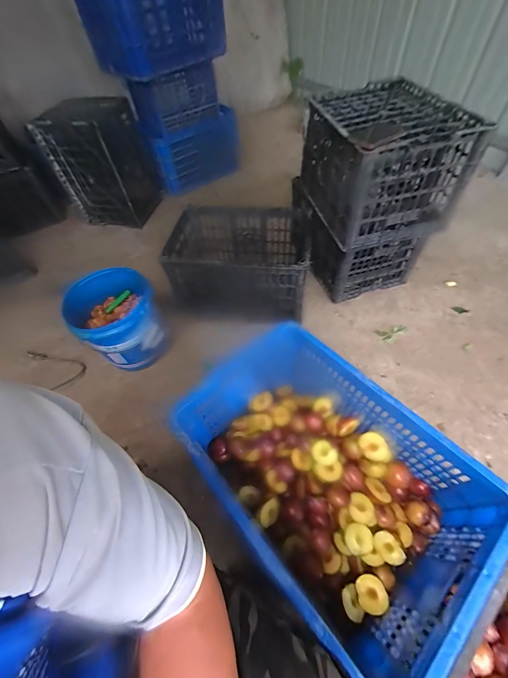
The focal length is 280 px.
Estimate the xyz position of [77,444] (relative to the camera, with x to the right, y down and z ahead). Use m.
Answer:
(-0.105, 0.063, 0.165)

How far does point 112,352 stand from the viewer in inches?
33.90

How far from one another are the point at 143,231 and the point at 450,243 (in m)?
1.535

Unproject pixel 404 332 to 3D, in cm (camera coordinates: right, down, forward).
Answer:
(55.5, -2.3, 102.1)

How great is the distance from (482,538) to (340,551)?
27.5cm

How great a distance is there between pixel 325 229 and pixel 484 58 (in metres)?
1.629

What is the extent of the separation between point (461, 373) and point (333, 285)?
1.711 ft

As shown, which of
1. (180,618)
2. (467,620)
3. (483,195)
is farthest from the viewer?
(483,195)

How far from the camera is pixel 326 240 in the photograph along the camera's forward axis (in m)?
1.088

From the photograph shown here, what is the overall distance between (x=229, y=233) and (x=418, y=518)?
3.571 feet

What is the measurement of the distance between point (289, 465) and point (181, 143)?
1551mm

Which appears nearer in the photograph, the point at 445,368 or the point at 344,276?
the point at 445,368

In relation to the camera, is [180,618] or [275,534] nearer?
[180,618]

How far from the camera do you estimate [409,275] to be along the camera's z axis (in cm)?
118.3

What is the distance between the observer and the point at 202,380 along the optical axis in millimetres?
859

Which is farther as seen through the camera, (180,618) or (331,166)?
(331,166)

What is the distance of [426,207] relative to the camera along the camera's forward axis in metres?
0.838

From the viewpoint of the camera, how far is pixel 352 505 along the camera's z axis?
0.625 meters

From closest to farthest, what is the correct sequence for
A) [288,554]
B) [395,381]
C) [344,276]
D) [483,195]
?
[288,554], [395,381], [344,276], [483,195]

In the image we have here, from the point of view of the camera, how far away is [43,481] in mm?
144

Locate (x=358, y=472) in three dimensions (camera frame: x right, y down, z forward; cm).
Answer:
(25.5, 32.4, 67.3)

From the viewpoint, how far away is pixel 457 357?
949 millimetres

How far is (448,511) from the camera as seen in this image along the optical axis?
60.7 cm
